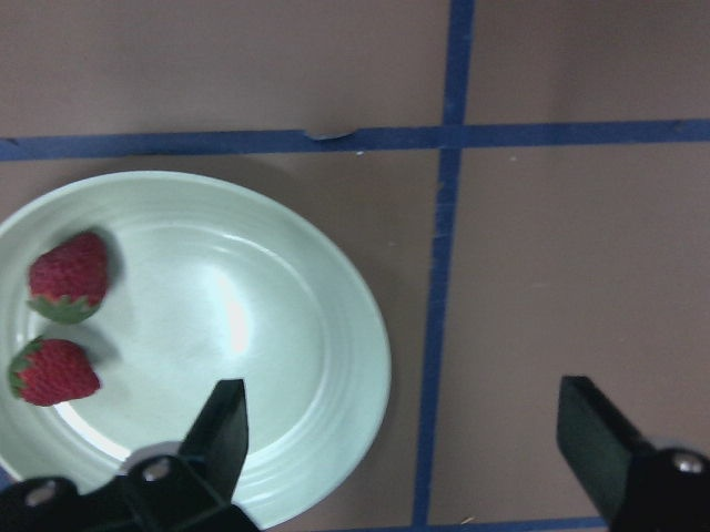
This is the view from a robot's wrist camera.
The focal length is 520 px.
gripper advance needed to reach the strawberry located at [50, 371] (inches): 3.1
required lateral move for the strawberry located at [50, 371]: left
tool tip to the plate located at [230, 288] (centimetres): 11.5
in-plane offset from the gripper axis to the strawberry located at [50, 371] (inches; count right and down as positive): -6.4, 1.2
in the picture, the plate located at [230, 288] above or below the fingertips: above
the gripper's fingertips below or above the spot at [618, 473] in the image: above
